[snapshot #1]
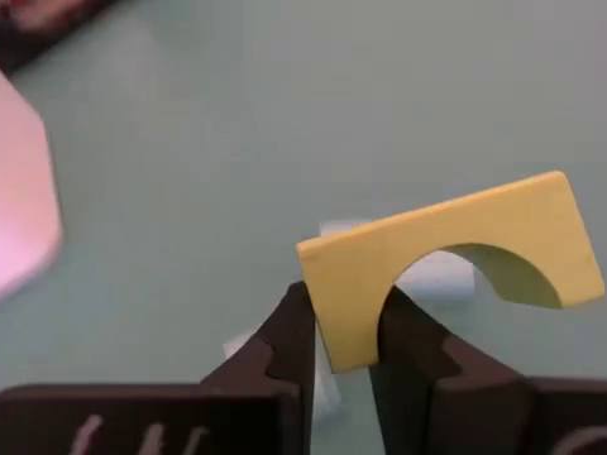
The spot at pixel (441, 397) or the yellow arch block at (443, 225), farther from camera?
yellow arch block at (443, 225)
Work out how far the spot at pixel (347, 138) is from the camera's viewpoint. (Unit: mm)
228
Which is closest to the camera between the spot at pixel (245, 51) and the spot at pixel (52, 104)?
spot at pixel (245, 51)
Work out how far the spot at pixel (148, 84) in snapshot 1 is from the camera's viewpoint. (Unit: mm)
325
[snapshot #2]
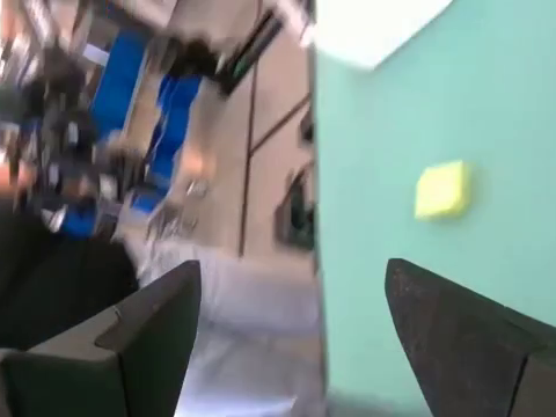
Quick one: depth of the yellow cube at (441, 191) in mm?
269
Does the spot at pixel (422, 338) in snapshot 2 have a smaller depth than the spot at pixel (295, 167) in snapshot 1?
yes
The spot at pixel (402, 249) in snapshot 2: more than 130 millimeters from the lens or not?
yes
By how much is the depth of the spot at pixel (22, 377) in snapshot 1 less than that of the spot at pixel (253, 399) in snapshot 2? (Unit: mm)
408
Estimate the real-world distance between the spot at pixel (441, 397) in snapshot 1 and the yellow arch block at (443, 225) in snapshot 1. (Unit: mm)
40
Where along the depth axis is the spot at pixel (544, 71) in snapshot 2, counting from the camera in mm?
249
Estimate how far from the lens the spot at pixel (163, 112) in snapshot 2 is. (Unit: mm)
2932
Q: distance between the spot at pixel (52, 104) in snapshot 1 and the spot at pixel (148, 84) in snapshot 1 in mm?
104
